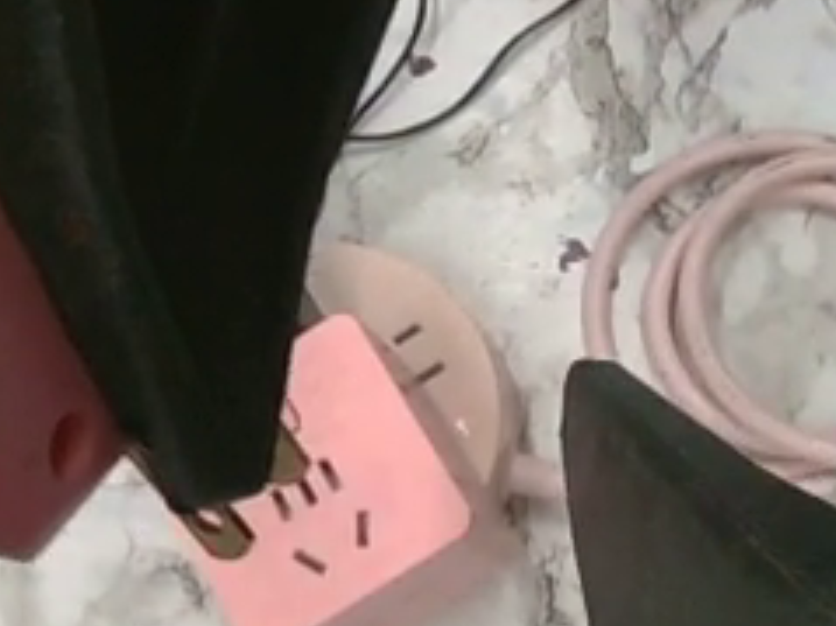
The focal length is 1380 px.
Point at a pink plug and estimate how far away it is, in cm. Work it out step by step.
Pixel: (365, 536)
Edge pixels: (213, 588), (428, 431)
Apparent size = √((428 − 213)² + (588 − 431)²) = 266 px
Real size ≈ 5.9 cm
Depth = focal length × real size / apparent size = 1380 × 5.9 / 266 = 30.6 cm
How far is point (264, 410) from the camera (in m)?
0.130
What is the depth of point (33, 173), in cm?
10.1
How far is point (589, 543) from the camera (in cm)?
13.7
